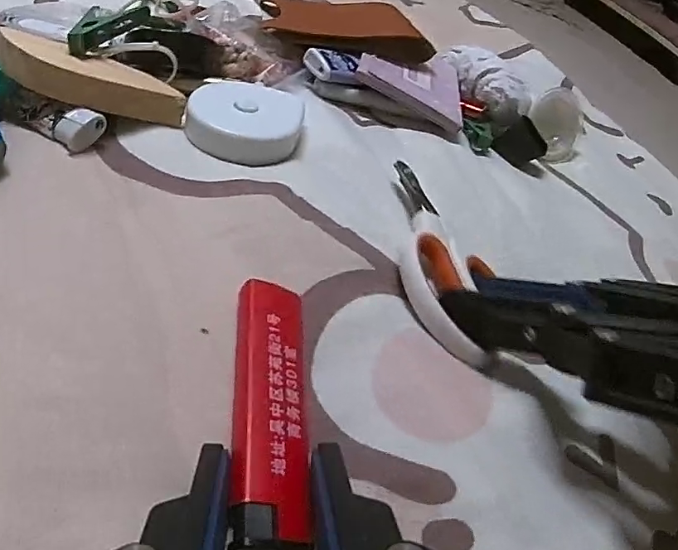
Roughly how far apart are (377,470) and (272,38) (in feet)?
0.766

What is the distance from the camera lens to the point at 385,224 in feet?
0.660

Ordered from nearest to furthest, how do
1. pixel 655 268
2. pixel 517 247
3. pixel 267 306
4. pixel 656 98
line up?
1. pixel 267 306
2. pixel 517 247
3. pixel 655 268
4. pixel 656 98

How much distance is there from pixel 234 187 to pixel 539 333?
0.120 metres

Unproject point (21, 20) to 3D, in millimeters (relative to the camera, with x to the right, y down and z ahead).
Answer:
(-157, -139, 202)

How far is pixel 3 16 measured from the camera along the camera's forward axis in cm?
20.0

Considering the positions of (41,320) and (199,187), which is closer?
(41,320)

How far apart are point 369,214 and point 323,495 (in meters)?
0.127

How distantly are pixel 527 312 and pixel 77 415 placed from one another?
13.1 cm

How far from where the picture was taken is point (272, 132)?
20.7 centimetres

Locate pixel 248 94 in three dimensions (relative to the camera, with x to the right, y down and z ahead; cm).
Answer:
(-3.9, -8.4, 22.2)

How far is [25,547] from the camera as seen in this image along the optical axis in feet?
0.269

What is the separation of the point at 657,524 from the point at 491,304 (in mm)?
101

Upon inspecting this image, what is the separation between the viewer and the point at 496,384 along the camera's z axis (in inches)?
6.29

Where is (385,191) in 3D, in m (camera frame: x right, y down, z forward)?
(0.021, -0.036, 0.219)

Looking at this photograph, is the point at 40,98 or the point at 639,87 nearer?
the point at 40,98

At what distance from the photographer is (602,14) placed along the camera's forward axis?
1.151 m

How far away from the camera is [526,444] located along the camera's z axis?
0.476ft

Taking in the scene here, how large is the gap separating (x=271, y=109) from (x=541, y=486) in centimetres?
18.4

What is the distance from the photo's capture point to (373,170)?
22.8 centimetres

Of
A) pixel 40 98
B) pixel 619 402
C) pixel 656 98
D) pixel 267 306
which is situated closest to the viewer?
pixel 619 402

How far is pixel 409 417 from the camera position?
0.463 ft

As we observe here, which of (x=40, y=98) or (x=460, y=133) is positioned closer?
(x=40, y=98)
